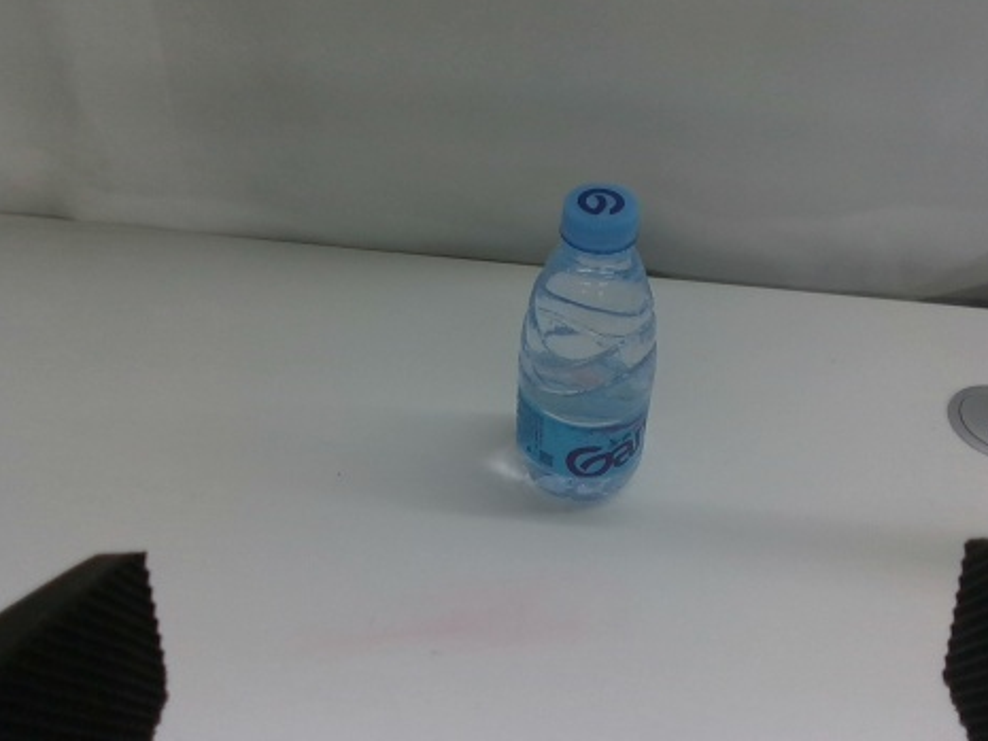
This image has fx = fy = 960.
Operator: On which side of the gripper's jaws does the bottle at x=587, y=357 appear in the photo, left or right?
Robot: Right
Operator: Is the claw currently positioned right of the blue label at x=587, y=453? (yes/no)
Robot: No
Operator: Does moving the gripper forward 0.6 meters result in the fingertips passing the blue label at x=587, y=453? (yes/no)
Robot: Yes
